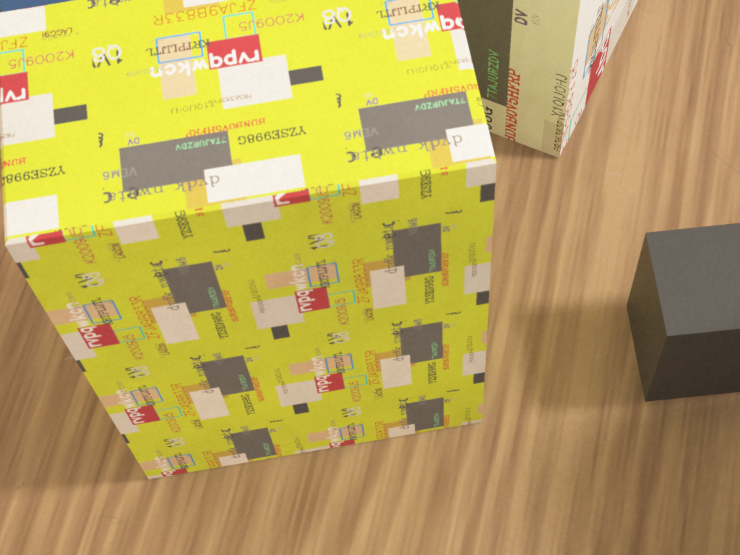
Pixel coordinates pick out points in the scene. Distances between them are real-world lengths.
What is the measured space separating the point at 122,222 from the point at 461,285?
88 millimetres

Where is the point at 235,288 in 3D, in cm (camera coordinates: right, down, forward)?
(-3.0, 0.3, 30.7)

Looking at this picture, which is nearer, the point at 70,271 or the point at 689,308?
the point at 70,271

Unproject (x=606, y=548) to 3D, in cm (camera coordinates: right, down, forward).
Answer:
(6.7, 7.7, 38.9)

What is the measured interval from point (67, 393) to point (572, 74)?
18.2 centimetres

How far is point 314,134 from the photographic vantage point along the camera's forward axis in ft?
0.924

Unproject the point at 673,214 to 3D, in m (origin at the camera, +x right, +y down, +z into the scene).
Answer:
(0.097, -0.020, 0.436)

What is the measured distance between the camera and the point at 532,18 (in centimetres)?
39.1

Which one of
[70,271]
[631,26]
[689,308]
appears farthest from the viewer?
[631,26]

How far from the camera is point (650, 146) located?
0.448m

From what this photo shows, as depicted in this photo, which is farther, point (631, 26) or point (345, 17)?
point (631, 26)

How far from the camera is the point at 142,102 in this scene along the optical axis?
28.7 cm

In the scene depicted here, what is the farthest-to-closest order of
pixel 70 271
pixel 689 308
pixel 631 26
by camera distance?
pixel 631 26, pixel 689 308, pixel 70 271

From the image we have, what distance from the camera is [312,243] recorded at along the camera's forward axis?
11.59 inches

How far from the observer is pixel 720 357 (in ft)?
1.255

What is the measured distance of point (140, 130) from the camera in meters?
0.284

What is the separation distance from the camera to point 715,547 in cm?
38.7

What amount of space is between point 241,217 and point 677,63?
9.18 inches

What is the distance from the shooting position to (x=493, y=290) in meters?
0.428

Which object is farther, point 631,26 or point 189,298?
point 631,26

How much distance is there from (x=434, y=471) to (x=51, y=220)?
6.54 inches

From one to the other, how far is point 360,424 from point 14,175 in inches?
5.78

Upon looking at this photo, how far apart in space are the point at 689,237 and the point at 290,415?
0.121 m
